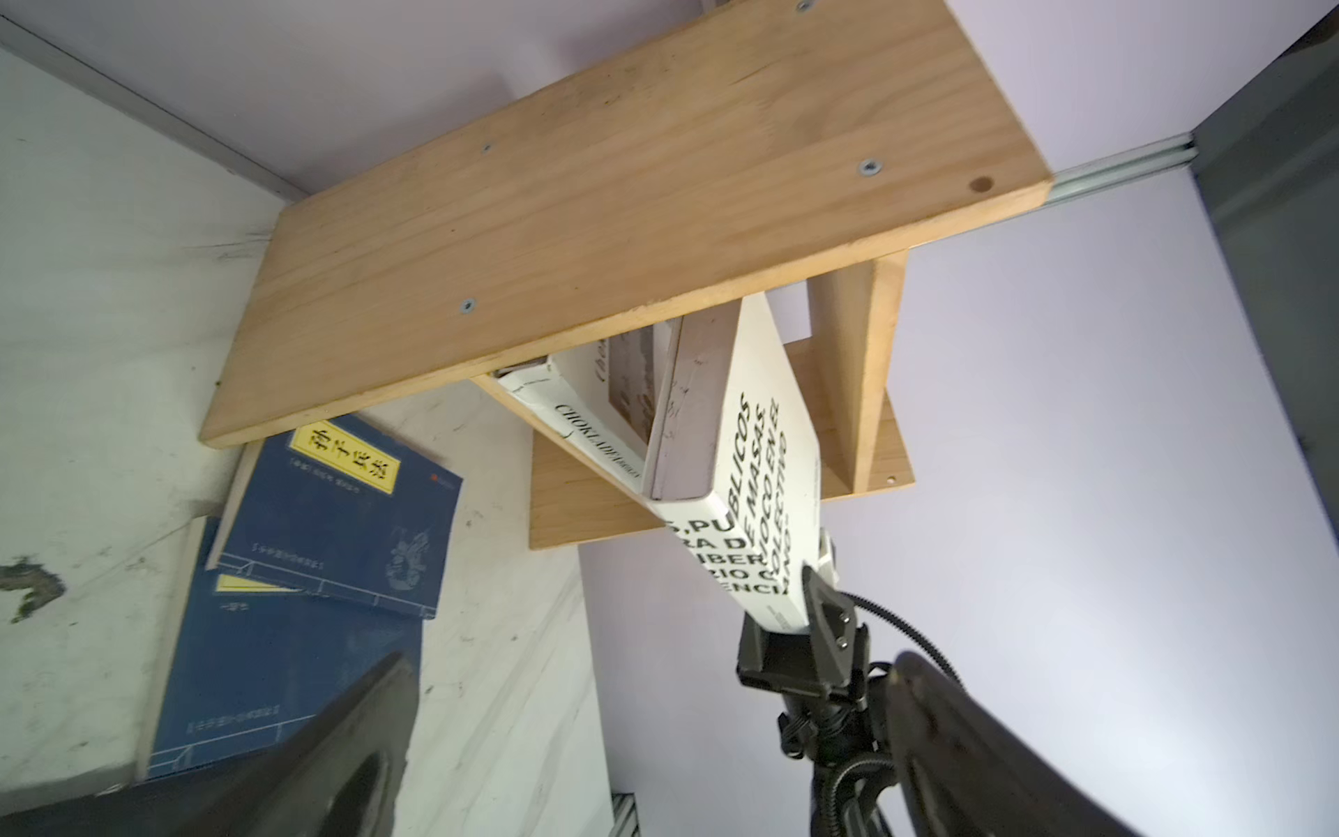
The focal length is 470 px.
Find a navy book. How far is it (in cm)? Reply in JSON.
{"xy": [341, 507], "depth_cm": 36.7}
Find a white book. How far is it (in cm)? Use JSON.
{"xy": [732, 460], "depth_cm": 22.4}
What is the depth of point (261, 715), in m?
0.301
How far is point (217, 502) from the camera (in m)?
0.311
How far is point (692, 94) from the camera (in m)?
0.264
